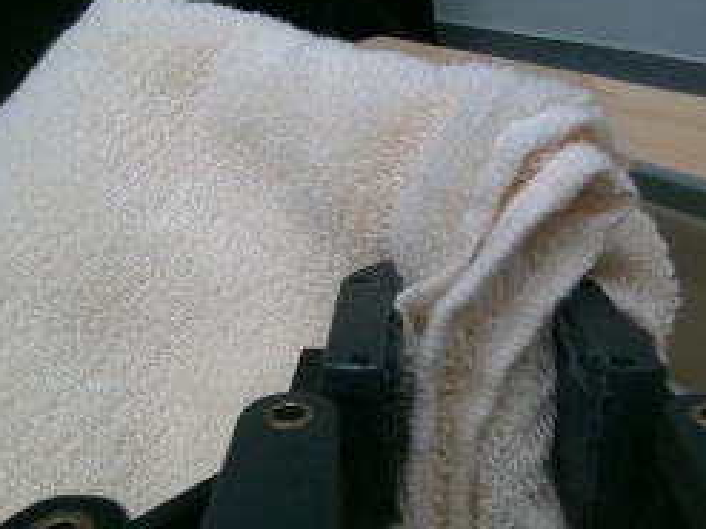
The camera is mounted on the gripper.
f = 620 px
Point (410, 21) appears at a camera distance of 1.3 m.
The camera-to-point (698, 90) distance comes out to 1.3 m.
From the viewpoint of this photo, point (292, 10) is 1.1 m away.
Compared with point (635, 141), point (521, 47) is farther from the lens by 1.1 m.
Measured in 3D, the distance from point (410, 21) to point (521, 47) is 0.3 m.
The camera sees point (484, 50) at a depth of 1.5 m.
